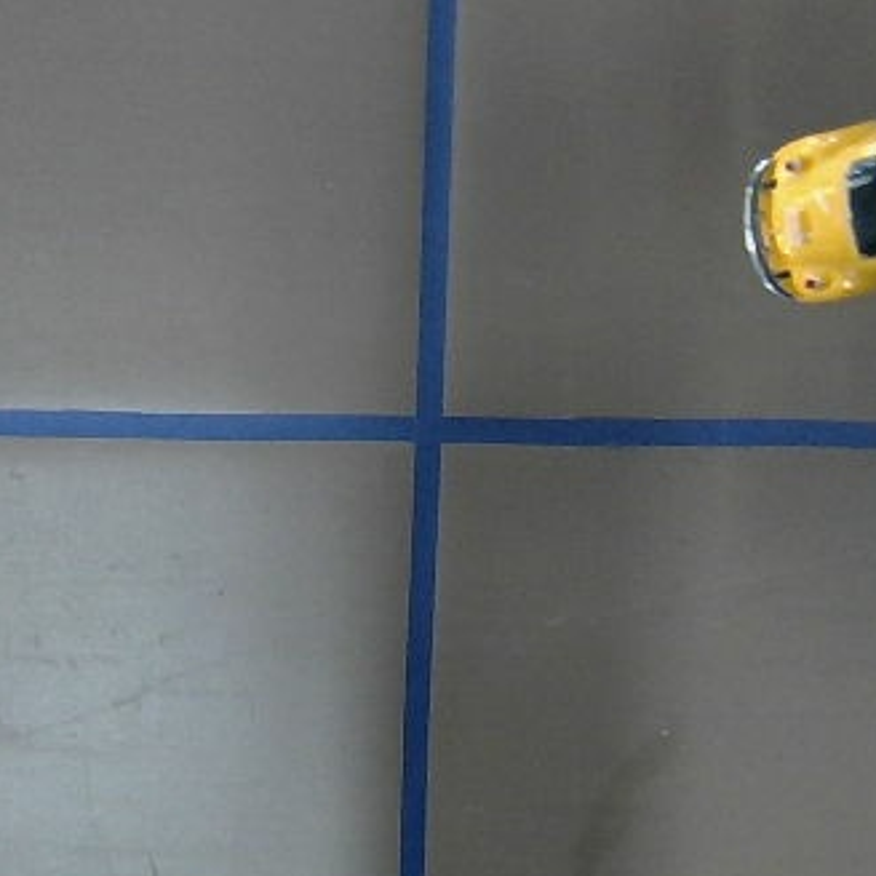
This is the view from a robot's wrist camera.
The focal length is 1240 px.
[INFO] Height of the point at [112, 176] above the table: 0.0 cm
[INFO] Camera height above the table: 47.3 cm
